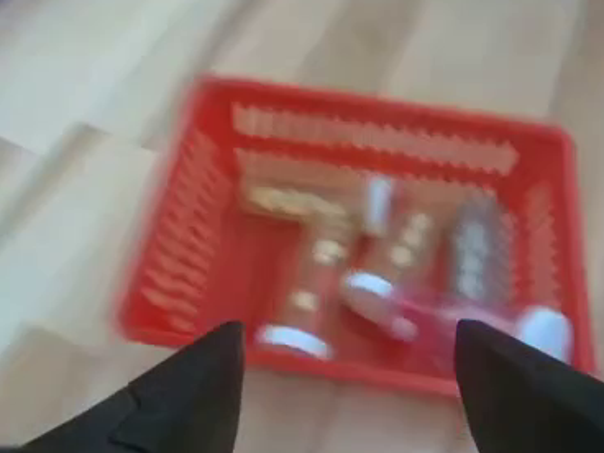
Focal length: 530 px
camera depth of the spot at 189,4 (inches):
13.2
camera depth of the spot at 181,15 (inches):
12.9
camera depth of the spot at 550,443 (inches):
2.8
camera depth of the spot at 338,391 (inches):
8.5
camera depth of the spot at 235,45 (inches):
12.5
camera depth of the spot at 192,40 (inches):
12.5
